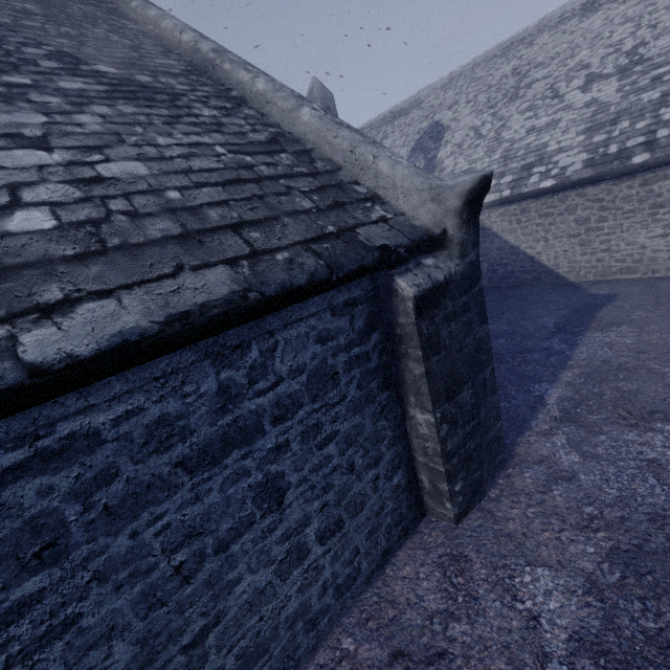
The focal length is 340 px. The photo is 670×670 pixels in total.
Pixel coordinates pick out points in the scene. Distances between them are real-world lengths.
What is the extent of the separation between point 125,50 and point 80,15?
4.21 feet

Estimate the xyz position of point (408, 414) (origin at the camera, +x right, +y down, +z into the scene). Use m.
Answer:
(0.72, 0.77, 3.28)

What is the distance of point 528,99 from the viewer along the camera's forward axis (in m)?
11.9

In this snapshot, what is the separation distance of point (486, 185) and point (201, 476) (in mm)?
3314

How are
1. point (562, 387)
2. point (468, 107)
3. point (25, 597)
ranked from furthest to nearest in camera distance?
point (468, 107) → point (562, 387) → point (25, 597)

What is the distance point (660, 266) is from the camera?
873 centimetres

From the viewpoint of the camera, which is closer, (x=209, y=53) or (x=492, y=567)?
(x=492, y=567)

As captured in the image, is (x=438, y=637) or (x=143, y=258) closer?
(x=143, y=258)

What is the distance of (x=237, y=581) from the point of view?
224 centimetres

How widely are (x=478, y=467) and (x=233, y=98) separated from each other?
5.17m

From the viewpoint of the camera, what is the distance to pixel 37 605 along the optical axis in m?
1.58

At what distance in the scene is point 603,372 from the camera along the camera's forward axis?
536cm

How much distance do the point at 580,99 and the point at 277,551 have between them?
14.2 metres

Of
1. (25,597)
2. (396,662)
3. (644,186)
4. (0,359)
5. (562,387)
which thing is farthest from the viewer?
(644,186)

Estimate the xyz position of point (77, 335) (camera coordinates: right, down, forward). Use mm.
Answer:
(-1184, 2, 1544)

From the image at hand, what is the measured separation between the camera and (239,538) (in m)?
2.24

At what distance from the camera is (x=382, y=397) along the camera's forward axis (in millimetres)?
3109

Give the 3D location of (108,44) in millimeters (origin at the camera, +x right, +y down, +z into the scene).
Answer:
(-2812, -3604, 4156)

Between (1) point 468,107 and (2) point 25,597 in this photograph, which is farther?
(1) point 468,107

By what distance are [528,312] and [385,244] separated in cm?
750

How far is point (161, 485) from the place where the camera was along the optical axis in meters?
1.91

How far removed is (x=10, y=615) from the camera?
60.0 inches

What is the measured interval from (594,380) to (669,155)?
6.66 metres
